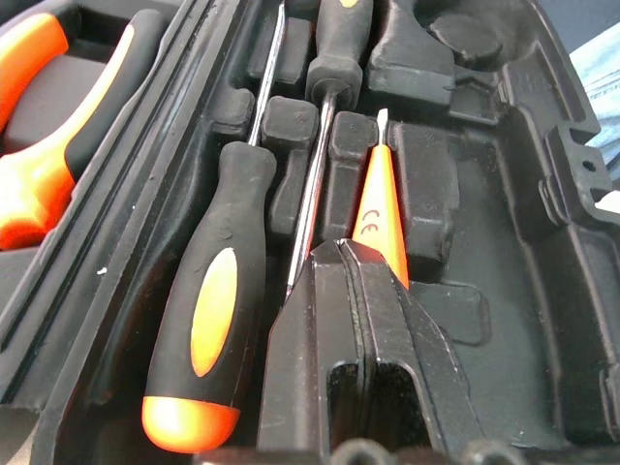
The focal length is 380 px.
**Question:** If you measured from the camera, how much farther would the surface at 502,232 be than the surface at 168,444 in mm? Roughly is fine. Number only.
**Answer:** 57

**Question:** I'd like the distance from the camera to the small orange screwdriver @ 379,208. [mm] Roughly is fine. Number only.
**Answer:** 112

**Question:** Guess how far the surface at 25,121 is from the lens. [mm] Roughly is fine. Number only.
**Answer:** 118

